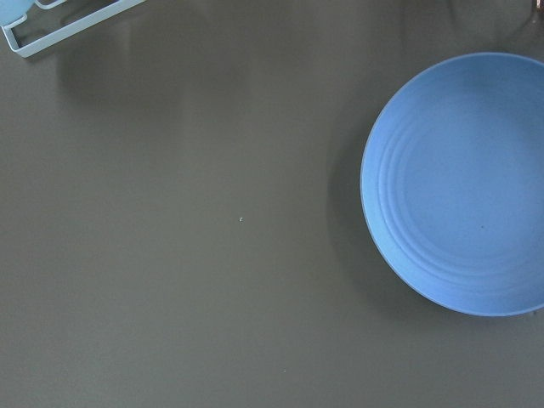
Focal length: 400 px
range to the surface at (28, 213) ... 14.7 inches
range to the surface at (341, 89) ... 14.6 inches
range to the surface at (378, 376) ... 14.3 inches
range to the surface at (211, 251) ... 14.5 inches
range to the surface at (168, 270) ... 14.5 inches
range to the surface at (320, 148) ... 14.6 inches
